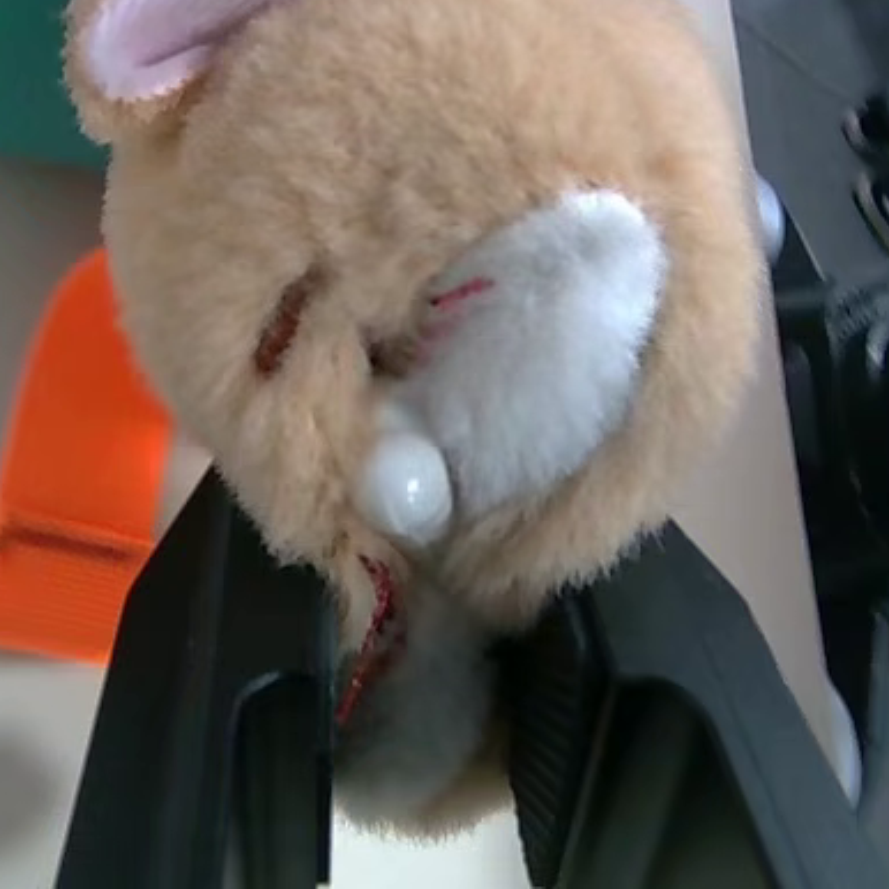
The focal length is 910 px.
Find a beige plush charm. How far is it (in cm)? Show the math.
Pixel: (429, 208)
Endpoints: (176, 415), (758, 284)
Span in pixels = sqrt((758 - 176)^2 + (415 - 284)^2) = 597 px
Physical span: about 4.2 cm
Distance = focal length * physical span / span in pixels = 910 * 4.2 / 597 = 6.4 cm
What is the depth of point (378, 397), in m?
0.064
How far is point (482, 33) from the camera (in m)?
0.063
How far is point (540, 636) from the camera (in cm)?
6.6
